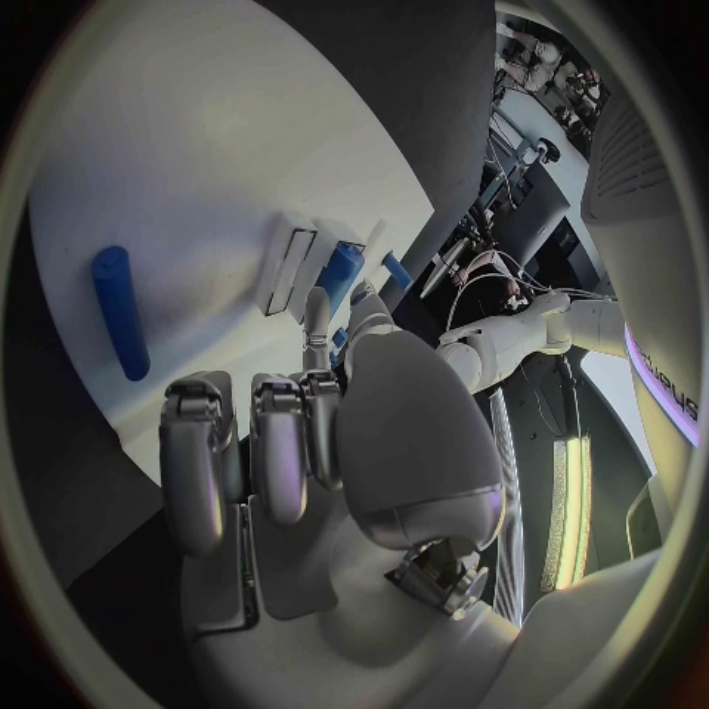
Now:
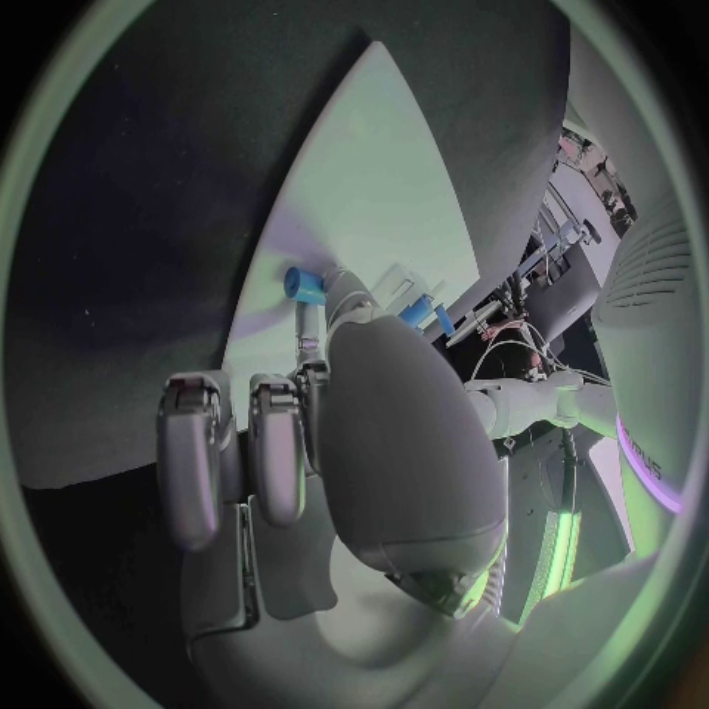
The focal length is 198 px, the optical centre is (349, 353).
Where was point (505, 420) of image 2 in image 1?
[493, 365]
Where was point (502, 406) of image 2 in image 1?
[487, 352]
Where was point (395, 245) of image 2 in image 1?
[258, 183]
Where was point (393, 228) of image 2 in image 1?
[236, 155]
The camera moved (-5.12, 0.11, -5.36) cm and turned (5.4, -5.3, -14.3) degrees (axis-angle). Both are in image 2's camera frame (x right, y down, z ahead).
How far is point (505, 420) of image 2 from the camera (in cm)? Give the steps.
Same point in image 1: (493, 365)
Lens distortion: too large to triangulate
Depth: about 33.5 cm
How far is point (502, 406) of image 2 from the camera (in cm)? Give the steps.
Same point in image 1: (487, 352)
Lens distortion: too large to triangulate
Depth: about 33.9 cm
